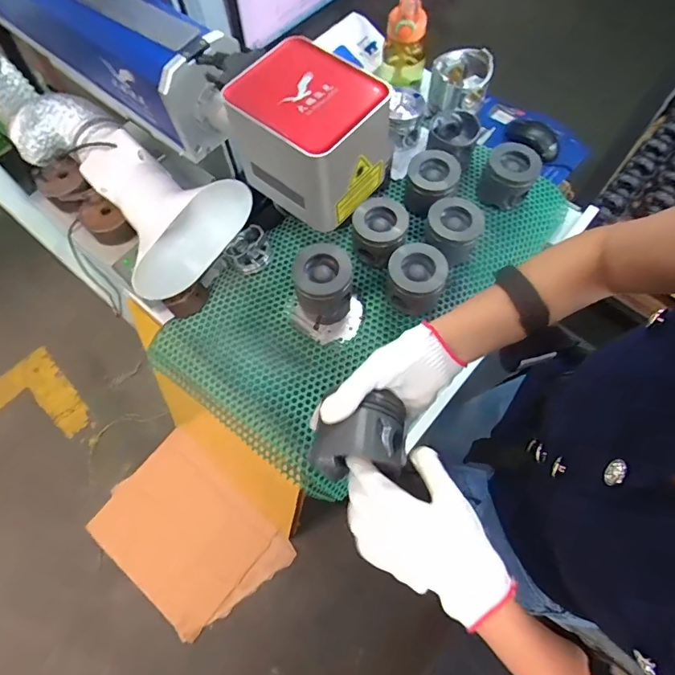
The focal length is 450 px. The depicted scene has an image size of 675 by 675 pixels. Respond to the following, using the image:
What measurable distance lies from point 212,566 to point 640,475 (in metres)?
1.317

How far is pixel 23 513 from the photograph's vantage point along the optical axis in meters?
1.375

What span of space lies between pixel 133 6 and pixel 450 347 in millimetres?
477

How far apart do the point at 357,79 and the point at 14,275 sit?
1.754 metres

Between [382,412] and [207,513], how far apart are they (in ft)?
3.672

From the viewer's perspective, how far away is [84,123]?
600 mm

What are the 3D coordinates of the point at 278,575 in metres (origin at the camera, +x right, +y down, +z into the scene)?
(-0.172, 0.693, 1.299)

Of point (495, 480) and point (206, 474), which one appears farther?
point (206, 474)

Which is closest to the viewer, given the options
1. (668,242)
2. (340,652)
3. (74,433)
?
(668,242)

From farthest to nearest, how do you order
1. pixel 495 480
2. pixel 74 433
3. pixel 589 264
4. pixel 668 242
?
1. pixel 74 433
2. pixel 495 480
3. pixel 589 264
4. pixel 668 242

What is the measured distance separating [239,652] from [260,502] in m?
0.389

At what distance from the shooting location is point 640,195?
141.3 centimetres

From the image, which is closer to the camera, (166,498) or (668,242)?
(668,242)

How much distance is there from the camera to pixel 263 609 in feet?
4.125

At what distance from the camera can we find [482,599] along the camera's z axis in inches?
14.98

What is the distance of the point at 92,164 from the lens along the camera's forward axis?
0.563 metres

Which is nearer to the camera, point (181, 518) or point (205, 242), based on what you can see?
point (205, 242)

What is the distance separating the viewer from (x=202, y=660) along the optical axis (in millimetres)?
1233

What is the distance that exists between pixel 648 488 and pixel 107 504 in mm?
1436

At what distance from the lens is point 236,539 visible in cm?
133.8

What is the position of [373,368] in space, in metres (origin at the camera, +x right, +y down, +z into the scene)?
(0.035, 0.030, 0.439)

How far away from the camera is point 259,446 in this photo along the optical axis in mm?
669

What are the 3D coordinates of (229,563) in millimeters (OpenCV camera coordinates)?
(-319, 667, 1316)
